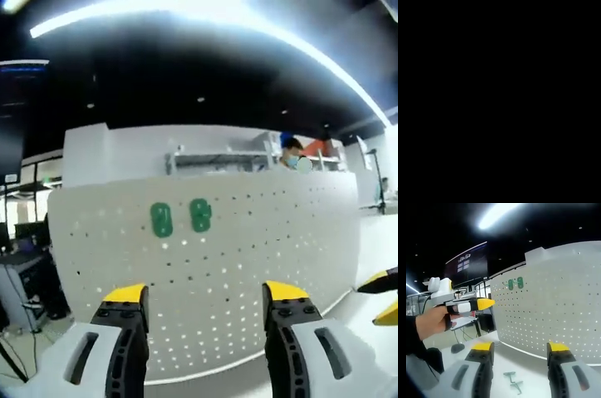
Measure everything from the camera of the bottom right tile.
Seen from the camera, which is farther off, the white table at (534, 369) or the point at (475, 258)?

the point at (475, 258)

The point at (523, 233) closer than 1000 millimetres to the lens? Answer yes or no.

no

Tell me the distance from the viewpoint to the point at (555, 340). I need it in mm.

~227 millimetres

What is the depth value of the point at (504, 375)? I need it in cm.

~22.0 centimetres

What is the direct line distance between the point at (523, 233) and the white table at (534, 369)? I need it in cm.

~271.0 centimetres

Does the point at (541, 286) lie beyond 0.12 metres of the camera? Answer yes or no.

yes

